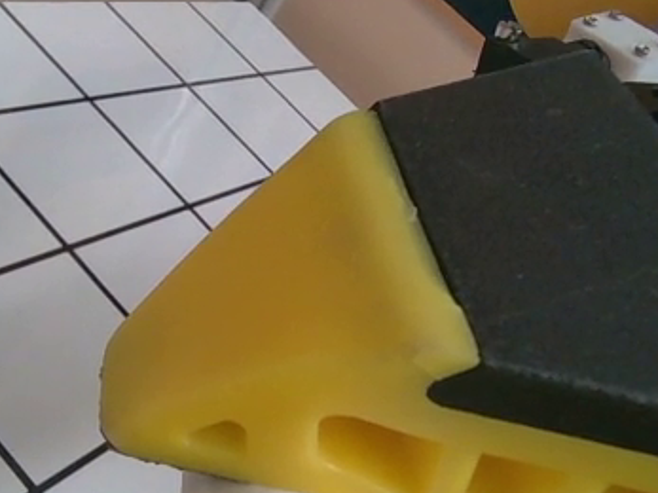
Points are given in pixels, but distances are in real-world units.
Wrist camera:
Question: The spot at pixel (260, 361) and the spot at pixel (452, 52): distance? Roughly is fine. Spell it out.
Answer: Seven hundred five millimetres

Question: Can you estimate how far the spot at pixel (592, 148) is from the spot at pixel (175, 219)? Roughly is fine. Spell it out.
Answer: Three hundred ninety-four millimetres

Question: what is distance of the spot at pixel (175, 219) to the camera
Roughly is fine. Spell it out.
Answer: Four hundred fifty-two millimetres

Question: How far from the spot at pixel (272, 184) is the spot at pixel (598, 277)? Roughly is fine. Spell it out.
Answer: Thirty-four millimetres

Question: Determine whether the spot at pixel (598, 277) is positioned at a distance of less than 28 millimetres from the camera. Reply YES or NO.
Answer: NO

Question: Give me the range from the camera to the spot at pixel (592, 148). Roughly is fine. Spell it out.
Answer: Seventy-seven millimetres

